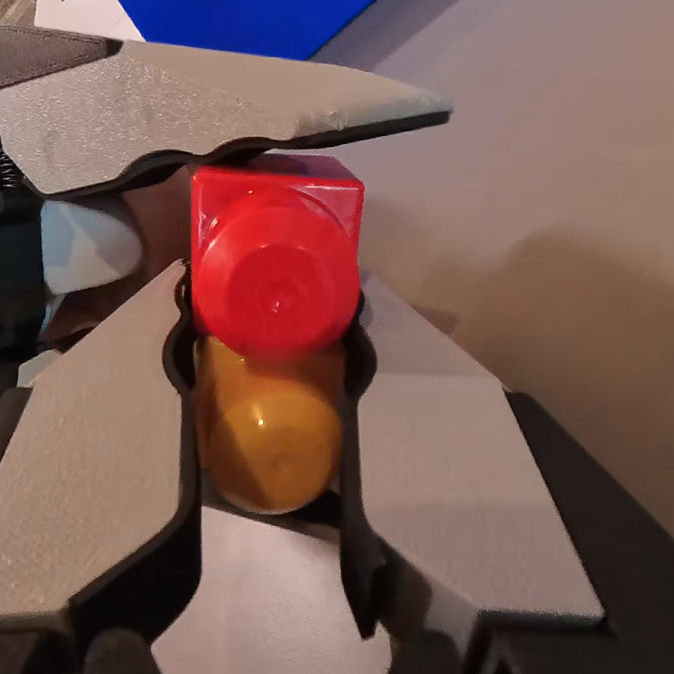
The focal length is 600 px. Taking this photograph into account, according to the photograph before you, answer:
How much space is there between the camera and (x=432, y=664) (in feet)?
0.20

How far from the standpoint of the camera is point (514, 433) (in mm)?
90

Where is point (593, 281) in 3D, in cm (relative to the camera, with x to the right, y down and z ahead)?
(6.8, -1.6, 17.1)

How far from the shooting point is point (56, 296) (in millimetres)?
165

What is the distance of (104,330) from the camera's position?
10.3 cm

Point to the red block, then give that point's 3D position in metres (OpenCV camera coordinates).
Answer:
(276, 276), at (-0.010, -0.010, 0.093)

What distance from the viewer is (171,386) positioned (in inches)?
3.63

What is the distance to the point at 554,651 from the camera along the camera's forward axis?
0.209 ft

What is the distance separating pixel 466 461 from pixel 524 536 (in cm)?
1.2

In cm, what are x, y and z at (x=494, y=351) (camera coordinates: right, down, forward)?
(4.3, 0.4, 17.8)

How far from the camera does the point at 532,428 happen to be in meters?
0.09

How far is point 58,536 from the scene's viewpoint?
0.07 metres
